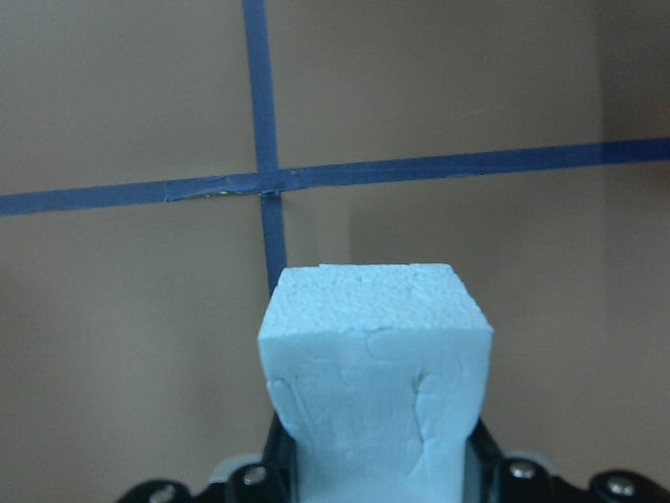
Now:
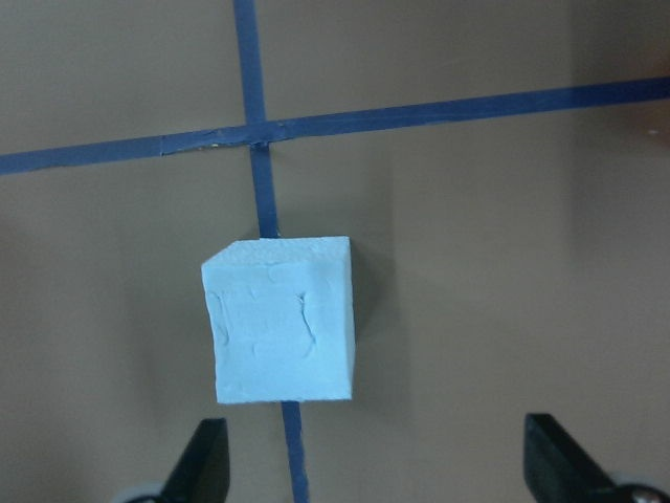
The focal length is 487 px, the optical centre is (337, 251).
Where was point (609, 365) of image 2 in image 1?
[642, 438]
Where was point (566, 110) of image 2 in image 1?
[597, 166]
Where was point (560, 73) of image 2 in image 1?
[591, 128]
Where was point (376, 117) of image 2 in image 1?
[395, 168]
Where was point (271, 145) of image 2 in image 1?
[283, 194]
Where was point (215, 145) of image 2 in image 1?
[223, 192]
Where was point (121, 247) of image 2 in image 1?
[118, 298]
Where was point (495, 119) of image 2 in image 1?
[522, 174]
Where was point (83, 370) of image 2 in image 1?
[70, 429]
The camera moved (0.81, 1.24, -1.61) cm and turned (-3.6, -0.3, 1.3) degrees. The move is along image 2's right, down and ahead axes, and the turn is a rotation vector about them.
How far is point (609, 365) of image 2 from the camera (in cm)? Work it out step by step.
Match in image 1: (642, 438)
Lens distortion: small
Without the rotation = (642, 438) rotated by (3.6, 0.3, -1.3) degrees = (643, 397)
Disparity in x = 643 - 609 = 34 px
Pixels from centre = 643 - 337 = 306 px
Depth = (focal length * move right - pixels from centre * move ahead) / disparity = (487 * 0.81 - 306 * (-1.61)) / 34 = (394.47 - (-492.66)) / 34 = 887.13 / 34 = 26.1 cm
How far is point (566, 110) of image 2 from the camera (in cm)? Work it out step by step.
Match in image 1: (597, 166)
Lens distortion: small
Without the rotation = (597, 166) rotated by (3.6, 0.3, -1.3) degrees = (601, 128)
Disparity in x = 601 - 566 = 35 px
Pixels from centre = 601 - 337 = 264 px
Depth = (focal length * move right - pixels from centre * move ahead) / disparity = (487 * 0.81 - 264 * (-1.61)) / 35 = (394.47 - (-425.04)) / 35 = 819.51 / 35 = 23.4 cm
